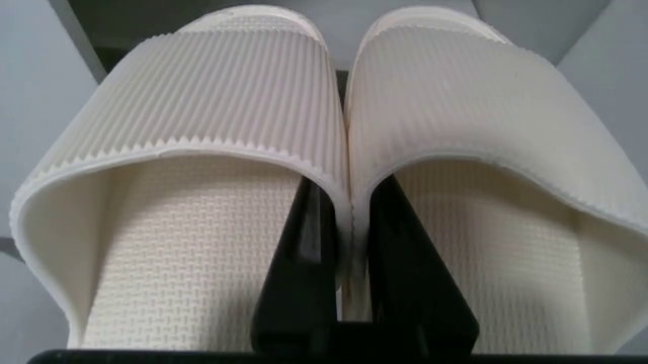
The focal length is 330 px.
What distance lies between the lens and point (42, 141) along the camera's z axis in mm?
222

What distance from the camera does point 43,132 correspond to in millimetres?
214

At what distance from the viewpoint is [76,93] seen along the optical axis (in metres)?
0.184
